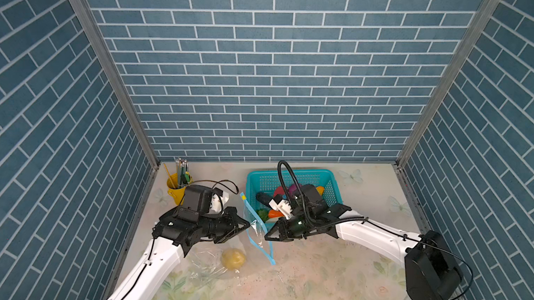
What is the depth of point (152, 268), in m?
0.475
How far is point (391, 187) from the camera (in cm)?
117.0
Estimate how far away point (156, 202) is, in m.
1.092
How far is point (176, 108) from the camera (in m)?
1.047
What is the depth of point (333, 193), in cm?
101.5
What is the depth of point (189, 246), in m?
0.558
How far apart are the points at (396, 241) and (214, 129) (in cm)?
86.1
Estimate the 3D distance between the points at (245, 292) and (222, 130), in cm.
66.5
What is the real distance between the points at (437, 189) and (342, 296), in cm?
57.7
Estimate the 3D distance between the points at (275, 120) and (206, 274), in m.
0.659
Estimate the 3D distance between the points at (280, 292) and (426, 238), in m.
0.509
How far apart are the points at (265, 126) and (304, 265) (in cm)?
59.0
